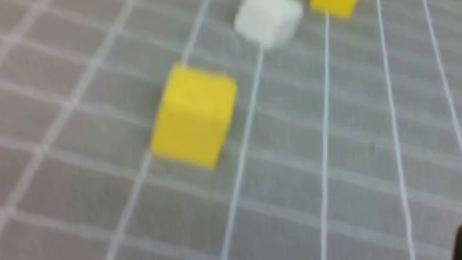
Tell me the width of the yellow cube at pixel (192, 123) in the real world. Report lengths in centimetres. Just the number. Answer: 3.4
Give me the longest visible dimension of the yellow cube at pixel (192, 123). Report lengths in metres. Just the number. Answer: 0.048
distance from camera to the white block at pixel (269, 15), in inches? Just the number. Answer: 15.1
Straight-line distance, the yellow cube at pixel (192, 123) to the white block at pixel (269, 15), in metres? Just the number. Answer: 0.134
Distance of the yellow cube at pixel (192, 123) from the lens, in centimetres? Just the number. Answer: 27.8
